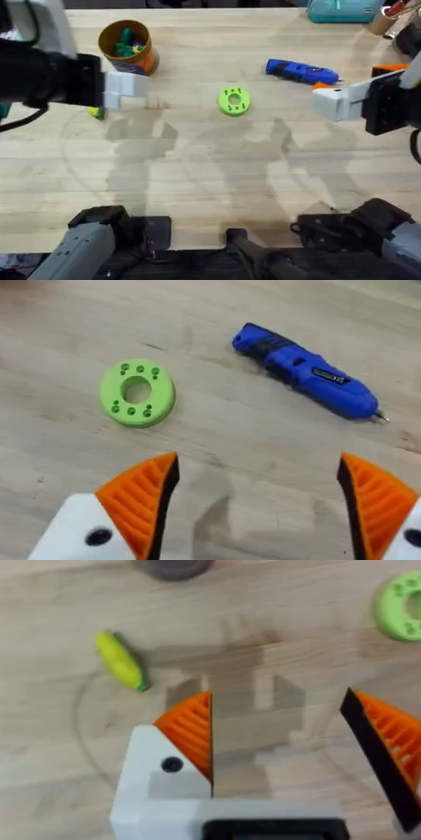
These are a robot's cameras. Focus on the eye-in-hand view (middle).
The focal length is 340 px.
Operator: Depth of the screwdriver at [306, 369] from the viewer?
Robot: roughly 43.5 centimetres
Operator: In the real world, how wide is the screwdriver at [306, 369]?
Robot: roughly 5.4 centimetres
